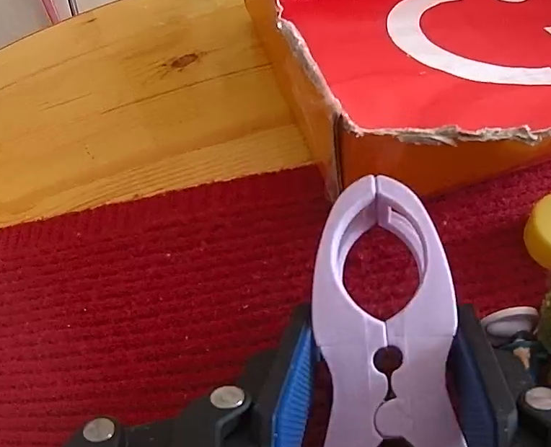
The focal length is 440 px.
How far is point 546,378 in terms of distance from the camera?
100mm

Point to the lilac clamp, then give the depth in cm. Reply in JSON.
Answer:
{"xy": [386, 337], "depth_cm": 10.2}

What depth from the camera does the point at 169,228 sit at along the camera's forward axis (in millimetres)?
177

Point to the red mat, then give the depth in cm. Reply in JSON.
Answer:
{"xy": [58, 294], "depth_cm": 16.6}

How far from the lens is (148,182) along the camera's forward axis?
20.1cm

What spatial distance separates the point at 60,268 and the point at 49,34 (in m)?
0.296

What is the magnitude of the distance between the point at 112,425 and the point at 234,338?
0.229 ft

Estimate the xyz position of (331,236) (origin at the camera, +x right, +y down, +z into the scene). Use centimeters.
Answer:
(1.5, 0.4, 12.2)

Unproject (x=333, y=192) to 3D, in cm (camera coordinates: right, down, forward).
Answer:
(2.1, -1.1, 15.9)

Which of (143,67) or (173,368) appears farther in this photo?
(143,67)

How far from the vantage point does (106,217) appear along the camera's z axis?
187 millimetres

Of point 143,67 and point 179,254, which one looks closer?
point 179,254

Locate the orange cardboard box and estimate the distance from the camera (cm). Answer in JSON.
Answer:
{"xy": [419, 150], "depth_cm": 13.0}

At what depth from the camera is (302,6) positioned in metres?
0.275

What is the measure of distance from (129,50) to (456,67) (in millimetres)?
226

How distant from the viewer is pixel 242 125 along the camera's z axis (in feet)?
0.707

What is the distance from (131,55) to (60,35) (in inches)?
4.90

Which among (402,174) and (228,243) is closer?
(402,174)

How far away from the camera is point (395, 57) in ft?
0.734

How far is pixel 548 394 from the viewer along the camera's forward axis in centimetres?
6.8
